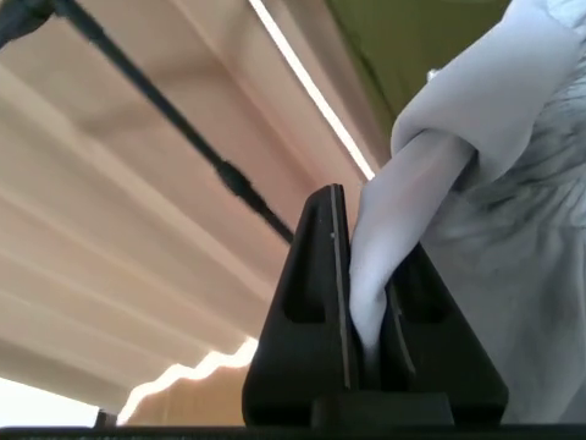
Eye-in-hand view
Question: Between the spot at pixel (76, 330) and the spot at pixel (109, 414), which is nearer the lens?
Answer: spot at pixel (76, 330)

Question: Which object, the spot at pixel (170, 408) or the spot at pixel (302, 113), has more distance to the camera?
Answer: spot at pixel (170, 408)

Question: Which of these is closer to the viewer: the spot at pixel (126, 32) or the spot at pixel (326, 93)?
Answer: spot at pixel (126, 32)

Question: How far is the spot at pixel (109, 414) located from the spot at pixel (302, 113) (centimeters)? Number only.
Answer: 155

